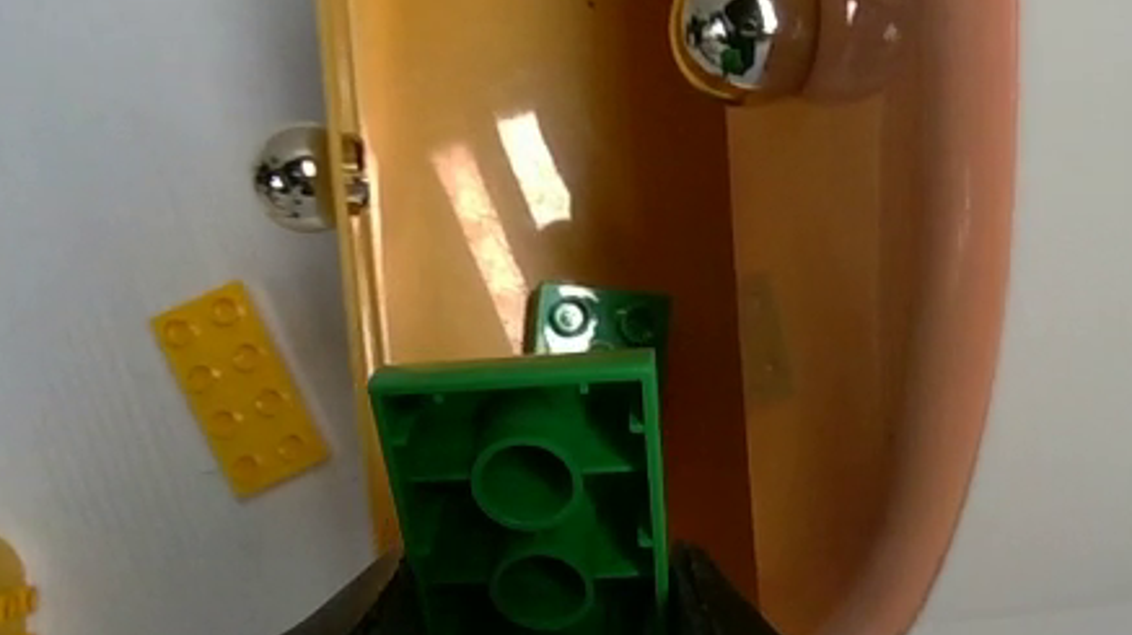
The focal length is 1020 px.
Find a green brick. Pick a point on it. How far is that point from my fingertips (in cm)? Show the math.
Where the fingertips would meet: pixel (553, 564), depth ≈ 14.9 cm
Green brick: pixel (524, 460), depth ≈ 12.9 cm
Ahead = object depth - fingertip depth = 12.9 - 14.9 = -2.0 cm
Right of the fingertips ≈ -0.3 cm
Down from the fingertips ≈ -1.5 cm
Distance = √(ahead² + right² + down²) = √((-2.0)² + (-0.3)² + (-1.5)²) = 2.5 cm
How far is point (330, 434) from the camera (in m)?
0.347
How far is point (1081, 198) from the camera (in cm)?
11.2
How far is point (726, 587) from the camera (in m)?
0.123
